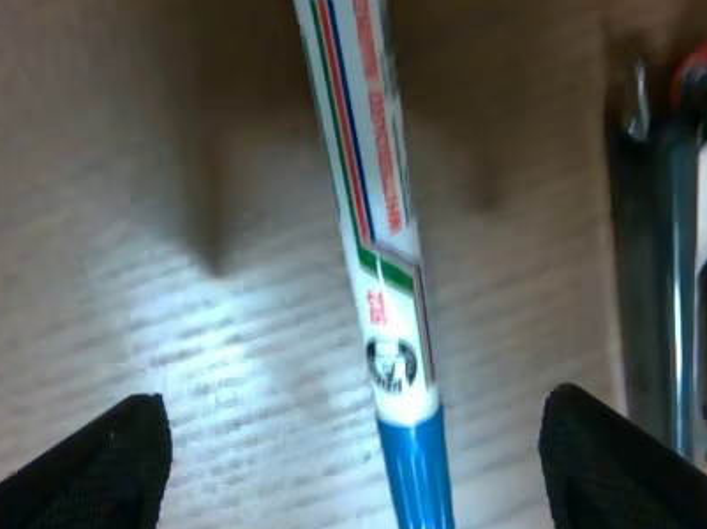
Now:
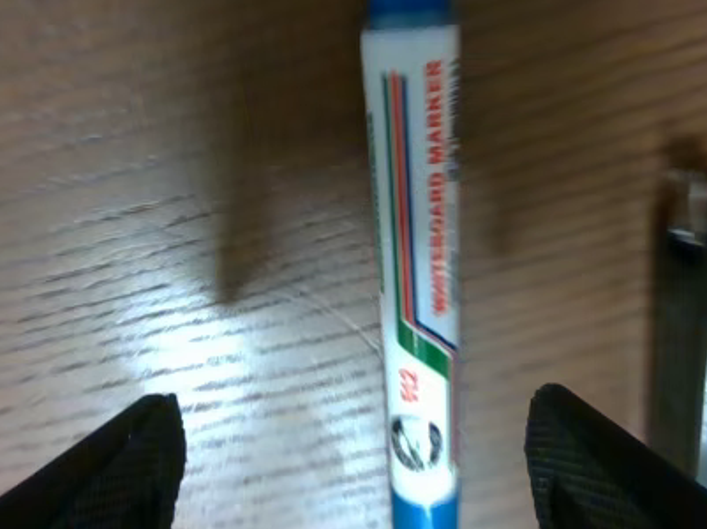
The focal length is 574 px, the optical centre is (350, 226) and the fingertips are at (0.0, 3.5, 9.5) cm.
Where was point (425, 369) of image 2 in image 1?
[391, 290]
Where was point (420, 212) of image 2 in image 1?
[364, 132]
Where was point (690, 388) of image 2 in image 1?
[658, 283]
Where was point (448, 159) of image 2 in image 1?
[385, 74]
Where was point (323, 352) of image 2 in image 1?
[297, 289]
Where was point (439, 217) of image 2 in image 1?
[384, 135]
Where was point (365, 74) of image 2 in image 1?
out of view
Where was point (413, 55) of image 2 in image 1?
out of view
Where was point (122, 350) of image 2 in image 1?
[100, 306]
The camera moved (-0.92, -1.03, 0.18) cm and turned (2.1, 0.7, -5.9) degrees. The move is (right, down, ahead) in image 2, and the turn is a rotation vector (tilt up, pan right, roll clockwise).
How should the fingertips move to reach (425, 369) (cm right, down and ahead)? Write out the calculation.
Same point in image 1: (391, 290)
Lens distortion: small
Without the rotation = (391, 290) rotated by (-2.1, -0.7, 5.9) degrees = (376, 315)
Disparity in y = 315 - 369 = -54 px
Pixels from centre = 315 - 226 = 89 px
Depth = (focal length · move down - pixels from centre · move ahead) / disparity = (574 · (-1.03) - 89 · 0.18) / (-54) = (-591.22 - 16.02) / (-54) = -607.24 / (-54) = 11.2 cm
Right of the camera = (x - centre x) · depth / focal length = (425 - 350) · 11.2 / 574 = 1.5 cm
Down from the camera = (y - centre y) · depth / focal length = (369 - 226) · 11.2 / 574 = 2.8 cm
From the fingertips = (right, down, depth) - fingertips = (1.5, 2.8, 11.2) - (0.0, 3.5, 9.5) = (1.5, -0.7, 1.7) cm
Would closing now pinch that exact spot? no
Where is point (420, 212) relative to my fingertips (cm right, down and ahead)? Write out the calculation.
Same point in image 1: (364, 132)
Lens distortion: small
Without the rotation = (364, 132) rotated by (-2.1, -0.7, 5.9) degrees = (365, 155)
Disparity in y = 155 - 212 = -57 px
Pixels from centre = 155 - 226 = -71 px
Depth = (focal length · move down - pixels from centre · move ahead) / disparity = (574 · (-1.03) - (-71) · 0.18) / (-57) = (-591.22 - (-12.78)) / (-57) = -578.44 / (-57) = 10.1 cm
Right of the camera = (x - centre x) · depth / focal length = (420 - 350) · 10.1 / 574 = 1.2 cm
Down from the camera = (y - centre y) · depth / focal length = (212 - 226) · 10.1 / 574 = -0.2 cm
From the fingertips = (right, down, depth) - fingertips = (1.2, -0.2, 10.1) - (0.0, 3.5, 9.5) = (1.2, -3.7, 0.6) cm
Would closing now pinch that exact spot? no
